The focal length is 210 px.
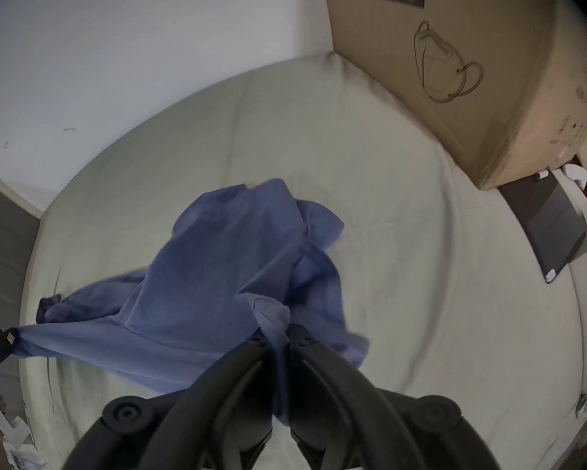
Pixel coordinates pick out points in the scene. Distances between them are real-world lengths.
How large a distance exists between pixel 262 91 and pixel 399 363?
1.772 ft

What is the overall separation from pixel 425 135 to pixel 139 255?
19.30 inches

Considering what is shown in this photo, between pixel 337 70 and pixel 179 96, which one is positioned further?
pixel 179 96

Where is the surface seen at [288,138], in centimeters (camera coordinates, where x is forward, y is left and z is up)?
(31.6, 0.6, 15.3)

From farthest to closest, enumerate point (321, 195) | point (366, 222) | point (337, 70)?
point (337, 70), point (321, 195), point (366, 222)

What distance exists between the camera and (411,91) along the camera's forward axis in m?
0.281

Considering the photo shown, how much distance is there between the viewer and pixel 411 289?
7.51 inches

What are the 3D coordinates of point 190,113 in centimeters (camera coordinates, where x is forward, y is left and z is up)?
(44.1, 25.4, 31.0)

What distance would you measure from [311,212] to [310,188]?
0.185ft

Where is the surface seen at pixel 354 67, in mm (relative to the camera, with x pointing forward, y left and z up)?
(418, -162, 423)

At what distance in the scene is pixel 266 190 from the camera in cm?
24.6

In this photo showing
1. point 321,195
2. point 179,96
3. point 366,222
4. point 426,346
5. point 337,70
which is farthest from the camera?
point 179,96

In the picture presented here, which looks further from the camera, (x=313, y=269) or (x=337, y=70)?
(x=337, y=70)

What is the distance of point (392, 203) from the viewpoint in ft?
0.775

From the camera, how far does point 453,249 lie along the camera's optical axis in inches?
7.81

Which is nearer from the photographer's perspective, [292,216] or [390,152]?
[292,216]

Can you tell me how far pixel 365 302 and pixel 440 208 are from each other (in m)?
0.151

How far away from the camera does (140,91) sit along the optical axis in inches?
17.30

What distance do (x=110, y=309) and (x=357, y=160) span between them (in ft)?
1.342

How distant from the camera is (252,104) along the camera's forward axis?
39.2cm

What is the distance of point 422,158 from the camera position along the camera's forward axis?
260 millimetres

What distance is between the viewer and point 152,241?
274 mm

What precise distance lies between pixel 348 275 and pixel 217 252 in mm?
138
